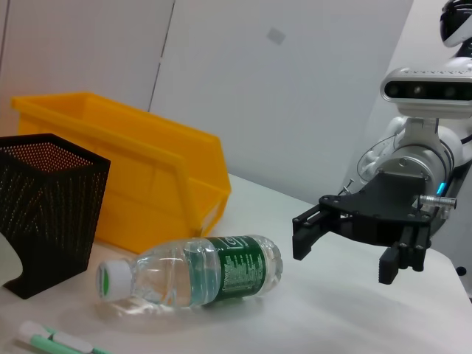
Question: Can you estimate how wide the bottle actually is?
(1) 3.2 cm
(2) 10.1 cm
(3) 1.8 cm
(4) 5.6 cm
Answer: 4

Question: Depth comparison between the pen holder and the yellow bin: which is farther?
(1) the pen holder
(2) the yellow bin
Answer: 2

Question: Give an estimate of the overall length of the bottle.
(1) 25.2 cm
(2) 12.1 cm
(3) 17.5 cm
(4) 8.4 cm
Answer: 3

